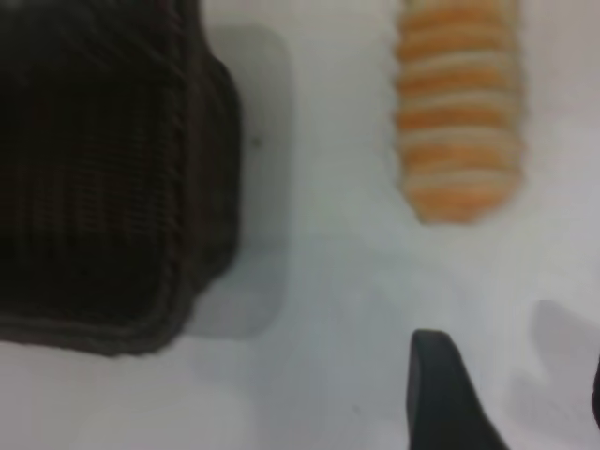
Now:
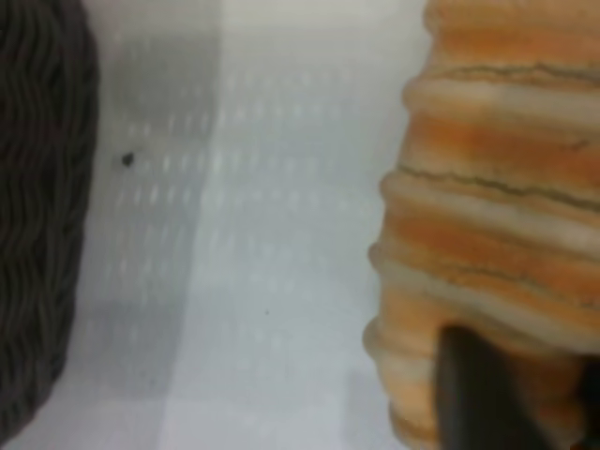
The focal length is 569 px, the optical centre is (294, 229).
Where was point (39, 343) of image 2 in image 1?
[229, 216]
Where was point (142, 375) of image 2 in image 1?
[274, 238]
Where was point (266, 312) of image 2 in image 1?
[328, 191]
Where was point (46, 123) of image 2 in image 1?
[229, 116]
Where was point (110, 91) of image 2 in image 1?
[247, 113]
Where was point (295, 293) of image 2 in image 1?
[340, 179]
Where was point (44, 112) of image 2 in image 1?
[228, 111]
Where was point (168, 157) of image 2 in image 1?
[276, 135]
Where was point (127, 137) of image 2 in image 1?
[256, 131]
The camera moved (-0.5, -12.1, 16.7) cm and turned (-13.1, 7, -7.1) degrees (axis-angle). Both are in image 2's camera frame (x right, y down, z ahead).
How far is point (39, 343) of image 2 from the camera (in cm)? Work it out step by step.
In image 1: (229, 216)
Lens distortion: small
With the camera's turn undone = (229, 216) rotated by (13.1, -7, 7.1) degrees = (164, 68)
Parallax in y = 68 - 343 = -275 px
Pixels from centre = 68 - 229 = -161 px
Depth = (focal length * move down - pixels from centre * move ahead) / parallax = (569 * (-12.1) - (-161) * 16.7) / (-275) = (-6884.9 - (-2688.7)) / (-275) = -4196.2 / (-275) = 15.3 cm
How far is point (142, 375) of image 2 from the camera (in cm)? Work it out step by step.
In image 1: (274, 238)
Lens distortion: small
With the camera's turn undone = (274, 238) rotated by (13.1, -7, 7.1) degrees = (210, 98)
Parallax in y = 98 - 375 = -277 px
Pixels from centre = 98 - 229 = -131 px
Depth = (focal length * move down - pixels from centre * move ahead) / parallax = (569 * (-12.1) - (-131) * 16.7) / (-277) = (-6884.9 - (-2187.7)) / (-277) = -4697.2 / (-277) = 17.0 cm
